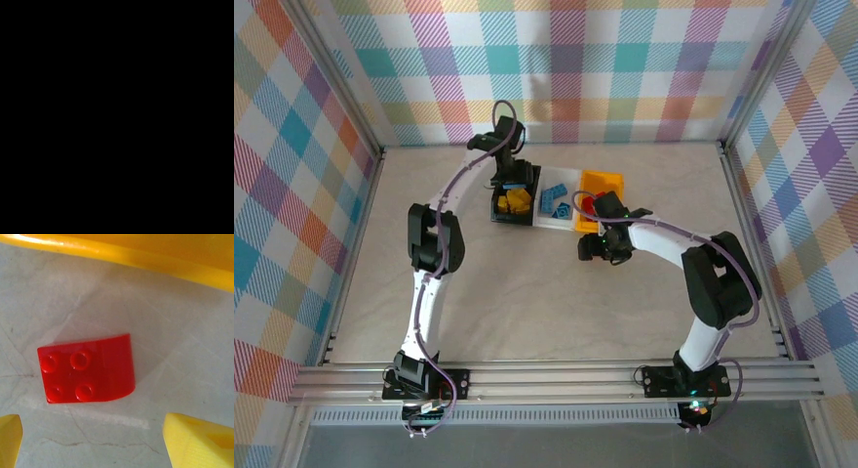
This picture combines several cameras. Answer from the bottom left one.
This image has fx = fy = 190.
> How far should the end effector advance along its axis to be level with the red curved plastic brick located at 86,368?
~12 mm.
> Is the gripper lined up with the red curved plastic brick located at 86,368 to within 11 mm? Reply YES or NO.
NO.
